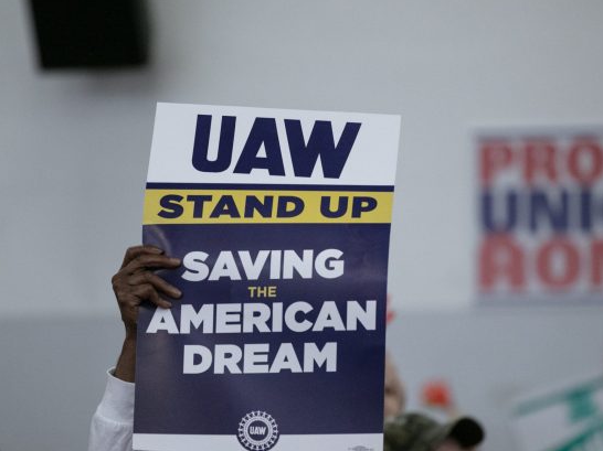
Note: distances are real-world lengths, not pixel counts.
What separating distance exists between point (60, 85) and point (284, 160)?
22.5ft

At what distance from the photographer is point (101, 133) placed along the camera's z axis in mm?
10887

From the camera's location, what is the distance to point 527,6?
10.8m

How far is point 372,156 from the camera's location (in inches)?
165

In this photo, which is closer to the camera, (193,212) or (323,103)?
(193,212)

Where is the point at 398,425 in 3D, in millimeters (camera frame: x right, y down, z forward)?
(202, 417, 5684)

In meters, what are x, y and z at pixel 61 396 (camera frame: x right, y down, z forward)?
(-0.93, 0.66, 10.52)

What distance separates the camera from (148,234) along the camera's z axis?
13.5 feet

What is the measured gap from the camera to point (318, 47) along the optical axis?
10836 millimetres

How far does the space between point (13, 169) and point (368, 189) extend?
22.6 ft

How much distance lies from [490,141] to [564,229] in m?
0.46

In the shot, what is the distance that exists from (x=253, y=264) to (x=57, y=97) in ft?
22.8

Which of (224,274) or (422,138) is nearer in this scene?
(224,274)

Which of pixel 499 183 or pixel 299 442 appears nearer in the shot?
pixel 299 442

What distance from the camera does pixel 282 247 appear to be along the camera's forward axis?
4121mm

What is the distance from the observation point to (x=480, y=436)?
5629mm

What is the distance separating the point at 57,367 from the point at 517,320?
1.78 metres

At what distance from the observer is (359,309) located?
13.4 feet

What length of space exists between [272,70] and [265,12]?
249 mm

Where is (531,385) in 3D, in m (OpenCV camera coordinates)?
(0.87, 0.60, 10.30)

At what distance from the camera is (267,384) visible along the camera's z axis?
406 centimetres
